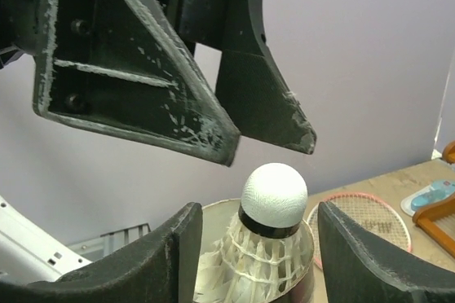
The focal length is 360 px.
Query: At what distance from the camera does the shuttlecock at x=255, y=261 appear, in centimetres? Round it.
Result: 13 centimetres.
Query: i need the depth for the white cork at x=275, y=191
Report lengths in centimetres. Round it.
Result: 13 centimetres, roughly.
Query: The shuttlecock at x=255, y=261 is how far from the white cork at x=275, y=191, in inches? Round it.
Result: Estimated: 1 inch.
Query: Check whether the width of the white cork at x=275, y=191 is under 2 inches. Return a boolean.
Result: true
